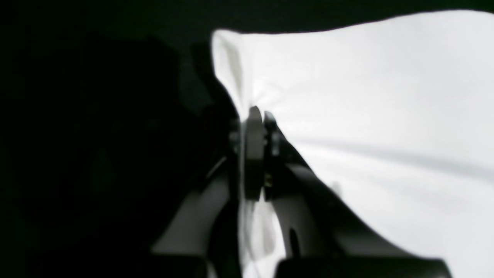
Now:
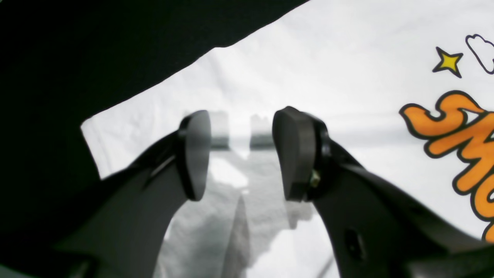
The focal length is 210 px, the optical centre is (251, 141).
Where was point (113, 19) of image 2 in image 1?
out of view
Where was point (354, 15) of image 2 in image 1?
out of view
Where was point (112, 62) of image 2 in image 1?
out of view
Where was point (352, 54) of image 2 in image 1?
[493, 67]
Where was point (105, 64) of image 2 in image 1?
out of view
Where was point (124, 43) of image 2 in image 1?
out of view
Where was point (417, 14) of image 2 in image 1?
out of view
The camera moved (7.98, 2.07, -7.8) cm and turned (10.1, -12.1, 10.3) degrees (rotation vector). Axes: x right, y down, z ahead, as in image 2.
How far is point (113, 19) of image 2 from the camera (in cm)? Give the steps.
Match in image 1: out of view, so can't triangulate
Estimated depth ~ 22.4 cm
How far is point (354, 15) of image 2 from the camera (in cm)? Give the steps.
Match in image 1: out of view, so can't triangulate
Estimated depth ~ 18.8 cm
